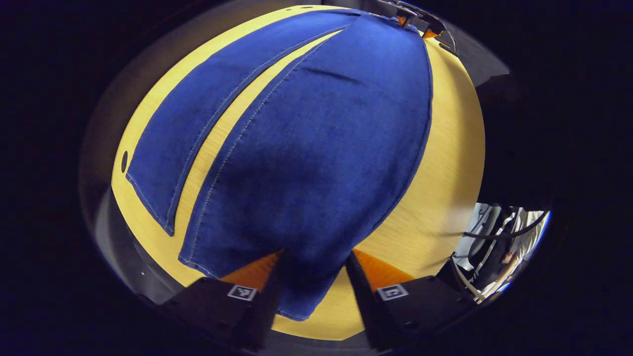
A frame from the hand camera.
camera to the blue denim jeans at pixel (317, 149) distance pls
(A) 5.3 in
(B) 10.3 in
(A)
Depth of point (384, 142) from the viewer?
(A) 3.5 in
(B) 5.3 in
(B)
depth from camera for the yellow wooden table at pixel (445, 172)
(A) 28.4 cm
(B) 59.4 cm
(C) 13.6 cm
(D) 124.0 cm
(C)
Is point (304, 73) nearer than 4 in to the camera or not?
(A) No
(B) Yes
(A)
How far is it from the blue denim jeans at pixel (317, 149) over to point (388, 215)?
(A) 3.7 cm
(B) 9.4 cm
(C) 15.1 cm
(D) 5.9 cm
(B)
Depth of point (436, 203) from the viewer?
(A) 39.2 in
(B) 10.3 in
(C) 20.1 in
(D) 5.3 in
(D)
